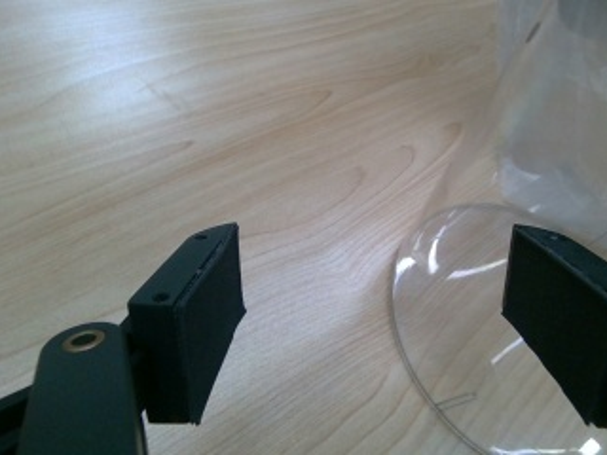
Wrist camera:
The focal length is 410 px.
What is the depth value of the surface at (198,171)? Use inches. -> 8.5in
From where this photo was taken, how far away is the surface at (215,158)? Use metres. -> 0.222m
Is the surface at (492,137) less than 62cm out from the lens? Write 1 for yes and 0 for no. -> 1
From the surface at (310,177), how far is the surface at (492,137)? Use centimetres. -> 14.0cm
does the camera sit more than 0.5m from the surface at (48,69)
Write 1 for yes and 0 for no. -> 0
